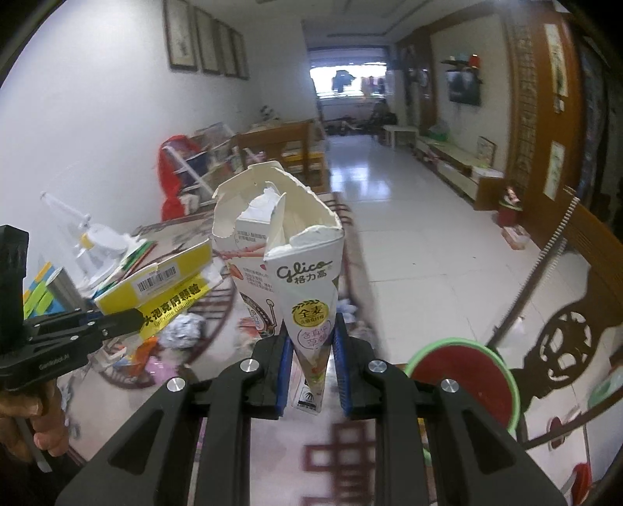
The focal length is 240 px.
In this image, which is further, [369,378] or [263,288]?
[263,288]

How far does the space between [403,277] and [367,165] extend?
2.374 meters

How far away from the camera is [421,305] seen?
4.119ft

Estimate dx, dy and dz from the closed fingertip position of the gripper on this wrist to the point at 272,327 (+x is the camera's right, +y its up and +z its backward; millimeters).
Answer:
(-22, 2, 6)

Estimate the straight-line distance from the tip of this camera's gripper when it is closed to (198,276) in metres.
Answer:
0.121

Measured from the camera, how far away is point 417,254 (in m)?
1.610

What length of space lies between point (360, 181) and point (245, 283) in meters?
2.896

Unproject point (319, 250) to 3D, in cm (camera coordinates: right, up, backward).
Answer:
(0.3, 0.4, -7.7)

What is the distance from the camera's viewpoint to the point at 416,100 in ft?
10.942

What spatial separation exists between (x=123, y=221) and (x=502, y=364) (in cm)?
133.8

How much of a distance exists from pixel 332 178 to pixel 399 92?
2.780 meters

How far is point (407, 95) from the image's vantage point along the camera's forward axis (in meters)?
3.622

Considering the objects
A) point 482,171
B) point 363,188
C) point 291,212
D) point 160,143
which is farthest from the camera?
point 363,188

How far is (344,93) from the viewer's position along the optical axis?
4.170 meters

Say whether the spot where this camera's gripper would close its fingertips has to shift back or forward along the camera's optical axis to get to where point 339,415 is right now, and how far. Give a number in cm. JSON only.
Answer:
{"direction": "forward", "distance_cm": 12.4}

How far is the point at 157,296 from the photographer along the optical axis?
170mm

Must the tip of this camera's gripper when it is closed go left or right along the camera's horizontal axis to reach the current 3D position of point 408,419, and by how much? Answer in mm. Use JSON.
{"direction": "right", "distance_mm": 27}

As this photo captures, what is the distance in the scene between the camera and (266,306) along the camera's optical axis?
4.57 inches

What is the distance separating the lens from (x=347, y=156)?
3.759 meters

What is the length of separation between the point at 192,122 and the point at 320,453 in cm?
183.5

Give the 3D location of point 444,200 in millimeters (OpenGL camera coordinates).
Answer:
(1403, 657, -2205)

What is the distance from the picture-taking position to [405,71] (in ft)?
10.686

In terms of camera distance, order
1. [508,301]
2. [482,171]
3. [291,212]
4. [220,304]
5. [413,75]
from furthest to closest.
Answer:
[413,75] > [482,171] > [508,301] > [220,304] > [291,212]

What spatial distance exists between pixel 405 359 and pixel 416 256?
816mm

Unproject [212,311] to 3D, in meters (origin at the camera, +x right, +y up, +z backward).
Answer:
(-0.190, -0.095, -0.425)

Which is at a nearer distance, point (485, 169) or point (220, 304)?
point (220, 304)

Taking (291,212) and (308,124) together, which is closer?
(291,212)
